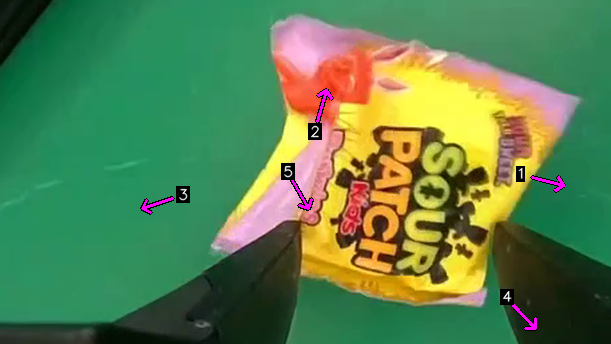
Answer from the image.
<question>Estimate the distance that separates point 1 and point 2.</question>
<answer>0.074 metres</answer>
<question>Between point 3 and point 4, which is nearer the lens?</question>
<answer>point 4</answer>
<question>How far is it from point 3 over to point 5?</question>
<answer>0.061 metres</answer>
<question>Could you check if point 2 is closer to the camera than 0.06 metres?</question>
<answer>no</answer>
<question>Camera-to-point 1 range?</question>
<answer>0.118 metres</answer>
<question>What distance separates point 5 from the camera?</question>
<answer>0.107 metres</answer>
